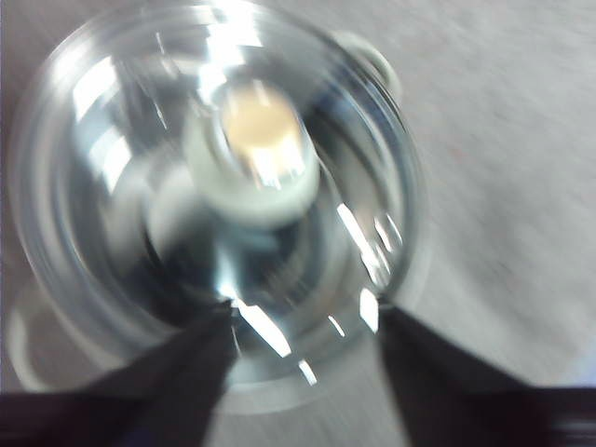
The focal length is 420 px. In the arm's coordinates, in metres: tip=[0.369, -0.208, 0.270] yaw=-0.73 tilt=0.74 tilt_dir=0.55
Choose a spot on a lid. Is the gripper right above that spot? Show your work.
Lid: pixel (140, 186)
Going straight down, the gripper lands at: (247, 351)
Offset right in the image: about -0.075 m
Offset up in the image: about 0.110 m
Image right, in the arm's axes = (cos(yaw), sin(yaw)) = (cos(-0.73), sin(-0.73)) = (0.745, -0.667)
Image up, in the arm's axes = (-sin(yaw), cos(yaw)) = (0.667, 0.745)
Move = offset right * image right + offset up * image up = -0.075 * (0.745, -0.667) + 0.110 * (0.667, 0.745) = (0.017, 0.132) m
Target = tip + move = (0.369, -0.208) + (0.017, 0.132) = (0.386, -0.076) m
Length of the move = sqrt(0.017^2 + 0.132^2) = 0.133 m
Lined up (within 0.02 m)? 0.133 >= 0.02, so no
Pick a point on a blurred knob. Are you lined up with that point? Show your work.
Blurred knob: pixel (256, 158)
Going straight down, the gripper lands at: (247, 351)
Offset right in the image: about -0.010 m, ignoring height (the point only appears right of the landing spot because of the viewpoint)
Offset up in the image: about 0.084 m
Image right, in the arm's axes = (cos(yaw), sin(yaw)) = (cos(-0.73), sin(-0.73)) = (0.745, -0.667)
Image up, in the arm's axes = (-sin(yaw), cos(yaw)) = (0.667, 0.745)
Move = offset right * image right + offset up * image up = -0.010 * (0.745, -0.667) + 0.084 * (0.667, 0.745) = (0.049, 0.069) m
Target = tip + move = (0.369, -0.208) + (0.049, 0.069) = (0.418, -0.139) m
Length of the move = sqrt(0.049^2 + 0.069^2) = 0.085 m
Lined up (within 0.02 m)? 0.085 >= 0.02, so no
